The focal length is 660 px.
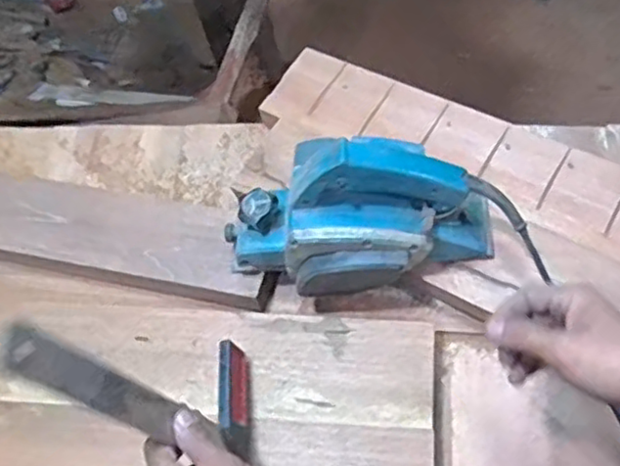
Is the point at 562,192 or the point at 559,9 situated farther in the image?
the point at 559,9

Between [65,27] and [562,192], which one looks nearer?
[562,192]

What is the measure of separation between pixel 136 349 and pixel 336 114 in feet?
1.19

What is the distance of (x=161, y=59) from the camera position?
2.04m

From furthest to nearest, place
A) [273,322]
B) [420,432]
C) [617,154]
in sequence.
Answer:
[617,154]
[273,322]
[420,432]

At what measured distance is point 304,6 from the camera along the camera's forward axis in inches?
90.15

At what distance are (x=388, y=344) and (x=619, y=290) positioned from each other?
0.24 m

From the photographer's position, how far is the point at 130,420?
48.3cm

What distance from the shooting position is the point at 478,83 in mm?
2104

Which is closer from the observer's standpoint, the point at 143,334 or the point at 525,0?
the point at 143,334

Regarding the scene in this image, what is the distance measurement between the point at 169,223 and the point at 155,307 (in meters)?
0.10

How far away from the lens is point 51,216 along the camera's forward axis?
0.83 metres

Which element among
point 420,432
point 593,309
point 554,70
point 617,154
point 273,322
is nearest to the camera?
point 593,309

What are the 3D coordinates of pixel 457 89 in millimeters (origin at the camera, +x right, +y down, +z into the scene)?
(484, -471, 2148)

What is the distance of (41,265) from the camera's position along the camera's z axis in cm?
80.6

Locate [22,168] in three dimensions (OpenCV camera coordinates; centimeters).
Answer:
(-38.4, -8.6, 91.5)

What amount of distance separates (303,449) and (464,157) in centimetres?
36.3

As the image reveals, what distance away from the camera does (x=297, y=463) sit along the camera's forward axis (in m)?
0.65

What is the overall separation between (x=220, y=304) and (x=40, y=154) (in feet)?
1.21

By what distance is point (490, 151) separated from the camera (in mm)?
746

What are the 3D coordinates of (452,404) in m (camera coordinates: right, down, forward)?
(0.151, 0.182, 0.699)

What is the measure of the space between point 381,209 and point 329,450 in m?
0.24

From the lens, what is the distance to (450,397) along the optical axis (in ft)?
2.30
